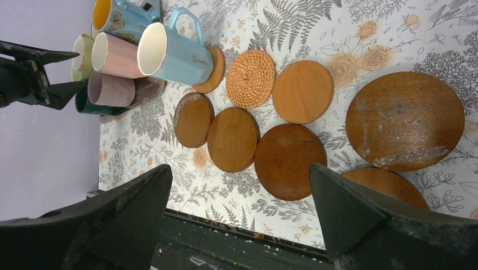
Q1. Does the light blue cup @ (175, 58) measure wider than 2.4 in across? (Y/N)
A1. Y

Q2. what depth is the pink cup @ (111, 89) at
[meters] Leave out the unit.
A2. 0.578

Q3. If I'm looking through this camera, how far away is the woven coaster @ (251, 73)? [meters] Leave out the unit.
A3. 0.396

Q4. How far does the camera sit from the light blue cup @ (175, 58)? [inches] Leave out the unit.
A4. 14.4

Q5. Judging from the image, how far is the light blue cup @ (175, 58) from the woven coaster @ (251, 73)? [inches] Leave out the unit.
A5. 4.8

